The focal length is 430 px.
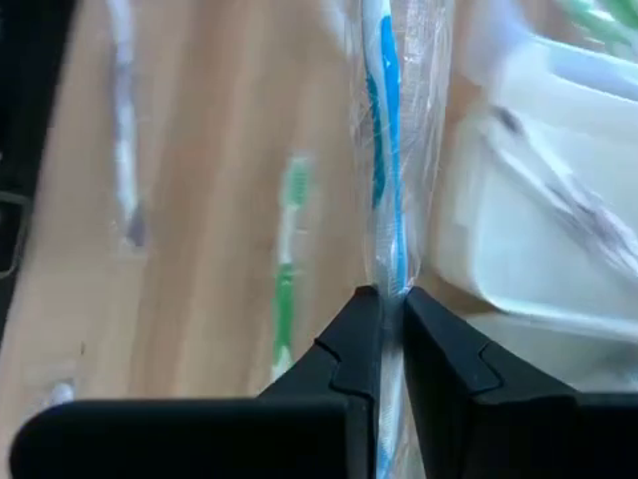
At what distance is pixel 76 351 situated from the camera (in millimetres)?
259

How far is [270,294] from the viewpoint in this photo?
0.269 metres

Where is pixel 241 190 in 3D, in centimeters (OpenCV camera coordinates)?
(-4.6, -3.0, 26.9)

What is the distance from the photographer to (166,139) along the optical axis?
0.266 metres

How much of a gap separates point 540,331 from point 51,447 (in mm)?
292

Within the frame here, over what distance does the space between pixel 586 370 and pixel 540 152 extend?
0.148 meters

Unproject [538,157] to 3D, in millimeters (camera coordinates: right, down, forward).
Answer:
(141, -53, 266)

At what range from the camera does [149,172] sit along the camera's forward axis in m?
0.265

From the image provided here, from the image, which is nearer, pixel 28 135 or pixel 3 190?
pixel 3 190

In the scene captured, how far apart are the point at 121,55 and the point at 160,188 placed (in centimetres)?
8.0

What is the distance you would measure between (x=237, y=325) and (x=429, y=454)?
19.8 centimetres

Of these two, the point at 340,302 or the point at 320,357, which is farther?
the point at 340,302

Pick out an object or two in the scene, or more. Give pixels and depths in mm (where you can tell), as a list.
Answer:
- clear trays (626, 200)
- blue-accented toothbrush (386, 159): 103 mm

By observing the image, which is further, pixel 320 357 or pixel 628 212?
pixel 628 212

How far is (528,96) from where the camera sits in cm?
25.1

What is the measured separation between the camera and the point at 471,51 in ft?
0.930

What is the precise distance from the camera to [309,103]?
27.4 cm

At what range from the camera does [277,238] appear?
27.0 cm
